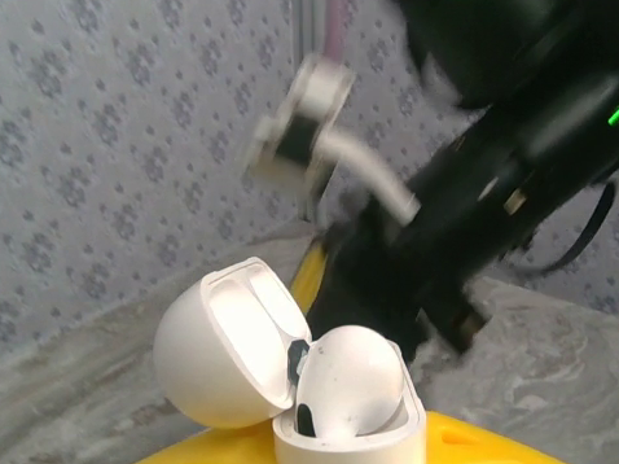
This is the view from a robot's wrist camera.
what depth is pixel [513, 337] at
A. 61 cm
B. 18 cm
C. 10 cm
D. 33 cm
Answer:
A
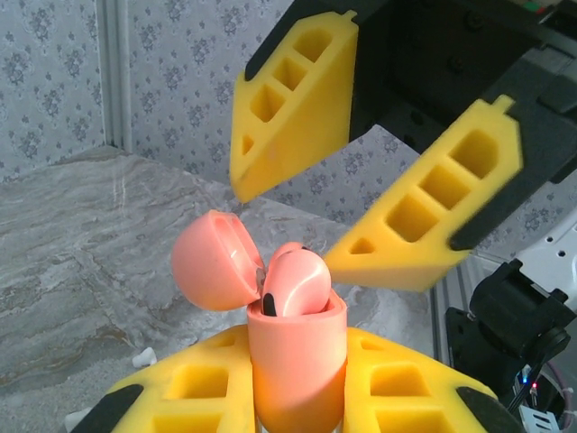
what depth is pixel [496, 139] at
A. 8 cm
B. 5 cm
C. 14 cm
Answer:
A
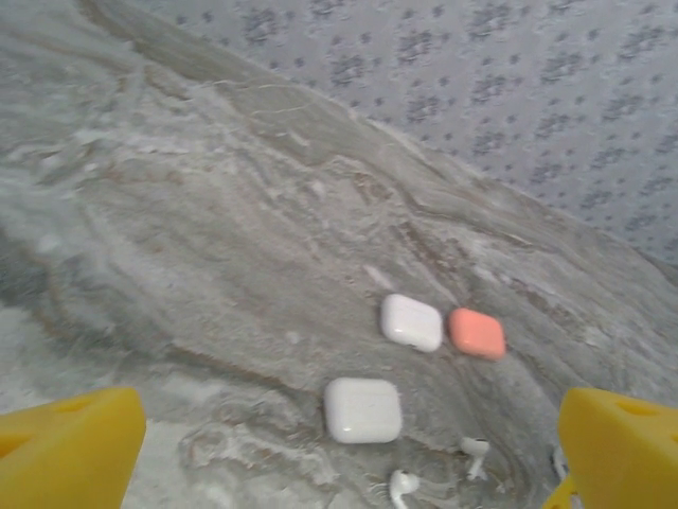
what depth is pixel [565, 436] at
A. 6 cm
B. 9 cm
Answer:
B
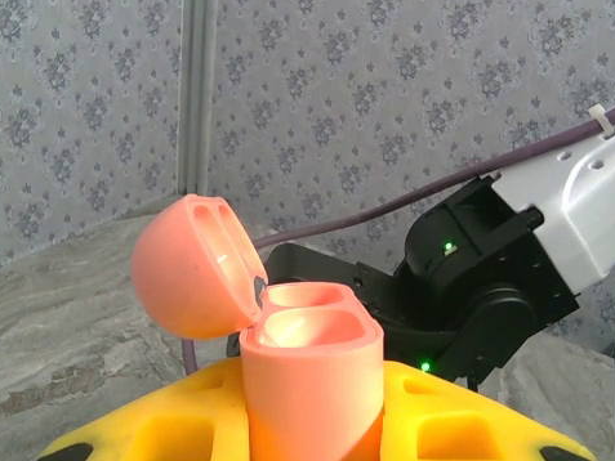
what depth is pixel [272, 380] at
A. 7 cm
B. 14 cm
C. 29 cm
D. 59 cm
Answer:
A
